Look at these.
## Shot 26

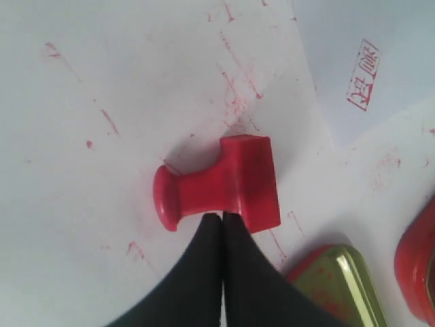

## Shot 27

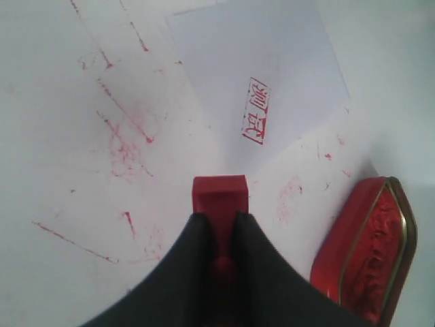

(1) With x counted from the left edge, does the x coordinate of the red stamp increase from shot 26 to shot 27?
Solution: no
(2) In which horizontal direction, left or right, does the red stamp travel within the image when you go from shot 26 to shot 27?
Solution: left
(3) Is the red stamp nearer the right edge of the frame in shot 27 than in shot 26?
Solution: no
